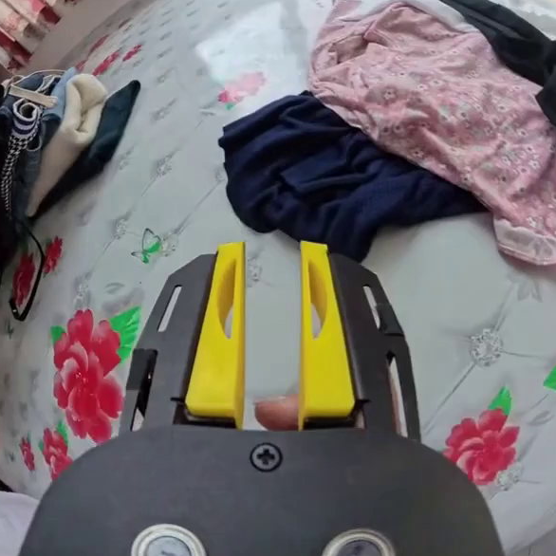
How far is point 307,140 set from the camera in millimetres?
200

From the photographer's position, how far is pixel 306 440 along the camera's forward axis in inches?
2.00

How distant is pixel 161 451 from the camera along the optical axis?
0.153 ft

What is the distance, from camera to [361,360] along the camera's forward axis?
0.072 metres

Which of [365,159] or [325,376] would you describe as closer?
[325,376]

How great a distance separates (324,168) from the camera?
7.72 inches

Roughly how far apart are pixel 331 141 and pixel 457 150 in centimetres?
10.1

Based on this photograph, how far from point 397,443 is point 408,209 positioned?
16.3 centimetres

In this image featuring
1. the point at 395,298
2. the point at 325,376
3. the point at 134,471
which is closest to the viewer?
the point at 134,471

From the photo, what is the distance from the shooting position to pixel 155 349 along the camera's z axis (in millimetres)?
72

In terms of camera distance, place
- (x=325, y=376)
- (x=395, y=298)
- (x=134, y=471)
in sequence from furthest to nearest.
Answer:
(x=395, y=298) → (x=325, y=376) → (x=134, y=471)

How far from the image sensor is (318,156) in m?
0.202

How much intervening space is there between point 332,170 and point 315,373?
0.166m

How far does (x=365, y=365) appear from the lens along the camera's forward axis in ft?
0.232

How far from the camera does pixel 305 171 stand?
0.203 metres

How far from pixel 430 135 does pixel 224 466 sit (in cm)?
22.1

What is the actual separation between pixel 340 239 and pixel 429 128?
0.112m

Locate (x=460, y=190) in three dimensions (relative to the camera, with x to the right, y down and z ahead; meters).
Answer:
(0.137, -0.061, 0.165)

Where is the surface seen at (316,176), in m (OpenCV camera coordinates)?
(0.031, -0.078, 0.197)

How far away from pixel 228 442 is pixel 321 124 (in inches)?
9.09

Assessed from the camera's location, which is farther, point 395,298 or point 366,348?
point 395,298

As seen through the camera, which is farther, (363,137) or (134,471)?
(363,137)

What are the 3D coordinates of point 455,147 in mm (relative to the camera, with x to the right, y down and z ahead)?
(135, -92, 159)
